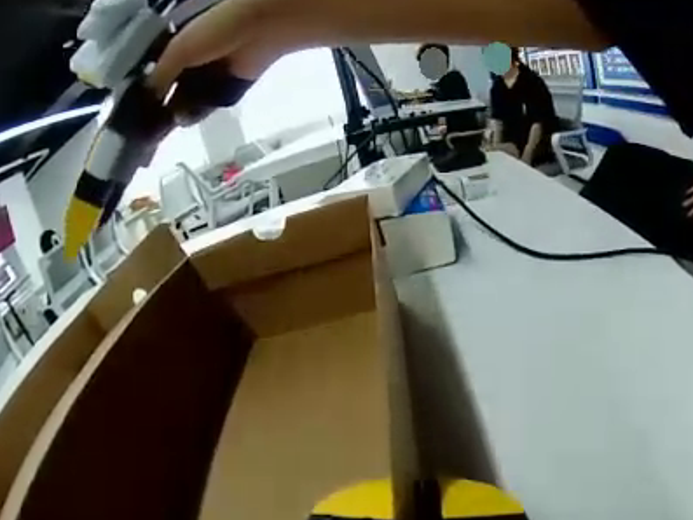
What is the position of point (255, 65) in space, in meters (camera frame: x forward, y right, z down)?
(0.243, -0.072, -0.146)

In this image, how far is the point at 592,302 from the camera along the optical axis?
21.3 cm

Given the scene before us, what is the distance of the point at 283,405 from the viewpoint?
0.214m

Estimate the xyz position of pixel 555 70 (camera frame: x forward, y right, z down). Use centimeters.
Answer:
(211.9, 142.5, -146.4)

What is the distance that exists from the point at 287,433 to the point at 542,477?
0.138 m

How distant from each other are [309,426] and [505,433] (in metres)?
0.107

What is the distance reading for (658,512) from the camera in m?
0.081

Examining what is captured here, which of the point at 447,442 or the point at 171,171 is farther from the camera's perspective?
the point at 171,171

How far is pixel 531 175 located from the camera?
49.9cm

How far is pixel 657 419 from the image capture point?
119 millimetres

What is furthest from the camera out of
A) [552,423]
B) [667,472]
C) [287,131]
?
[287,131]

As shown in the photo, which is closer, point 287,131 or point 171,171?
point 171,171

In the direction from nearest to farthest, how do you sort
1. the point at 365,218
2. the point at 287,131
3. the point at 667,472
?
the point at 667,472 → the point at 365,218 → the point at 287,131

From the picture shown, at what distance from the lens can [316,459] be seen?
0.543 feet

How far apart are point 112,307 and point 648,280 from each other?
1.571 feet

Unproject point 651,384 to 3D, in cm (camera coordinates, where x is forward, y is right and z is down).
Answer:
(13.7, 16.2, 6.2)

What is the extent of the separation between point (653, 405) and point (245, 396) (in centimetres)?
25.1

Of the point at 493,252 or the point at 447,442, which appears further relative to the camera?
the point at 493,252

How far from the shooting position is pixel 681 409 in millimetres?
115

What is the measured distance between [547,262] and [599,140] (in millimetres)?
2215

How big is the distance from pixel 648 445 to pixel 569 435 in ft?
0.138

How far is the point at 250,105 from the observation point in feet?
14.135

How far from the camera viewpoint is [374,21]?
0.216 metres
